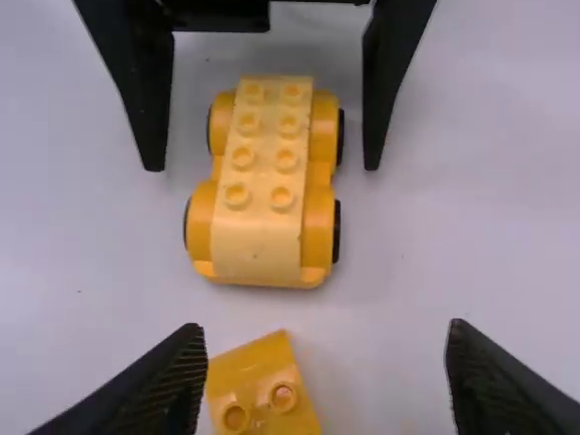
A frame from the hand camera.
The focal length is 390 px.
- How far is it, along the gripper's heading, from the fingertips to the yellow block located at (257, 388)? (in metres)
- ~0.018 m
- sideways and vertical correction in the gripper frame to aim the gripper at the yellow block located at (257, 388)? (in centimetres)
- 2.2 cm left; 3.9 cm down
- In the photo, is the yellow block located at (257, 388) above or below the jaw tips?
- below
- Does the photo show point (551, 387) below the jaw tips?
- yes
